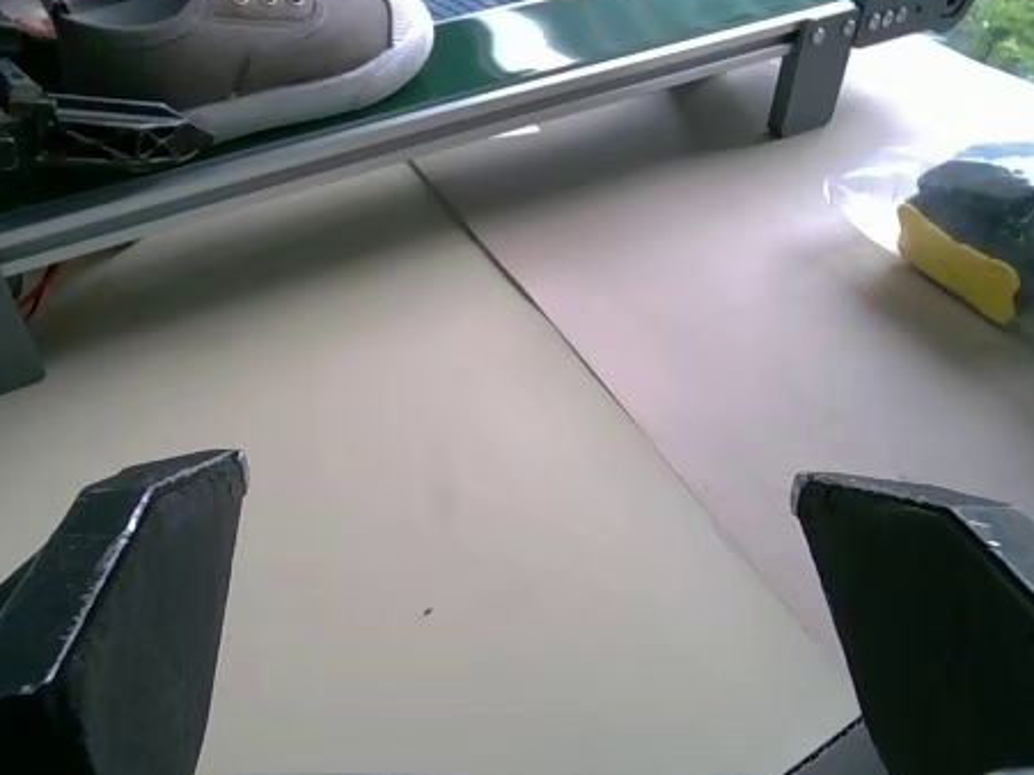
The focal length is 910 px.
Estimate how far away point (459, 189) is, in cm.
49.4
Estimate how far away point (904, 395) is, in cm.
37.1
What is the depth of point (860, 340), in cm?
39.8
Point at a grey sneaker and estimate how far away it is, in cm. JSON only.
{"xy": [218, 35], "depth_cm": 34.8}
